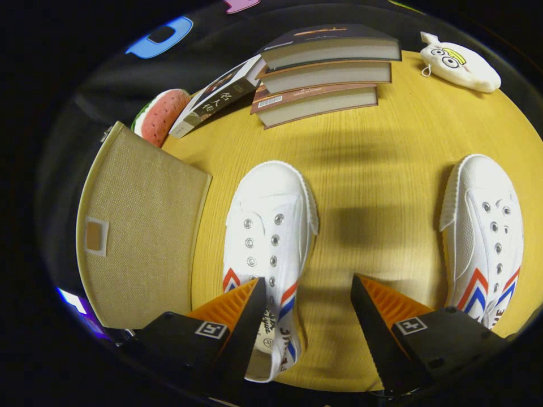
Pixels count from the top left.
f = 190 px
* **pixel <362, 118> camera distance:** 19.3 centimetres.
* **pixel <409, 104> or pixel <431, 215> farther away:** Pixel <409, 104>.
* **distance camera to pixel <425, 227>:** 12.2 centimetres.
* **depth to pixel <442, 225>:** 9.8 centimetres.
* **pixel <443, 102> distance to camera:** 13.9 centimetres.
